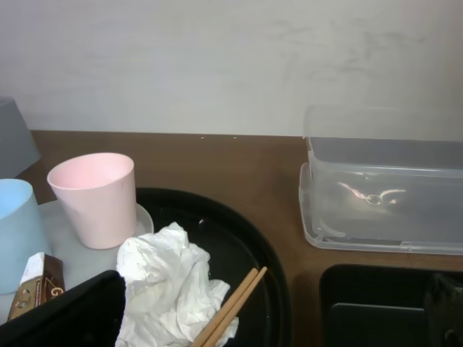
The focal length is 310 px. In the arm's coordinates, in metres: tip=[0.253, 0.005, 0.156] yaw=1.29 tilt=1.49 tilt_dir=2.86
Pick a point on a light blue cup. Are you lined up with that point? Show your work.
Light blue cup: pixel (6, 235)
Where the gripper would land if it went straight down: below the picture
Error right in the picture ≈ -0.216 m
Error up in the picture ≈ 0.129 m
Picture right, in the arm's axes = (cos(yaw), sin(yaw)) = (cos(1.29), sin(1.29)) = (0.277, 0.961)
Picture up, in the arm's axes = (-sin(yaw), cos(yaw)) = (-0.961, 0.277)
Move = error right · picture right + error up · picture up = -0.216 · (0.277, 0.961) + 0.129 · (-0.961, 0.277) = (-0.184, -0.172) m
New position = tip + move = (0.253, 0.005) + (-0.184, -0.172) = (0.069, -0.167) m
Distance to move = √((-0.184)² + (-0.172)²) = 0.252 m
Lined up (within 0.02 m)? 0.252 ≥ 0.02, so no
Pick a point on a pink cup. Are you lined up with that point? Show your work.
Pink cup: pixel (89, 193)
Where the gripper would land if it went straight down: below the picture
Error right in the picture ≈ -0.166 m
Error up in the picture ≈ 0.173 m
Picture right, in the arm's axes = (cos(yaw), sin(yaw)) = (cos(1.29), sin(1.29)) = (0.277, 0.961)
Picture up, in the arm's axes = (-sin(yaw), cos(yaw)) = (-0.961, 0.277)
Move = error right · picture right + error up · picture up = -0.166 · (0.277, 0.961) + 0.173 · (-0.961, 0.277) = (-0.212, -0.112) m
New position = tip + move = (0.253, 0.005) + (-0.212, -0.112) = (0.041, -0.107) m
Distance to move = √((-0.212)² + (-0.112)²) = 0.240 m
Lined up (within 0.02 m)? 0.240 ≥ 0.02, so no
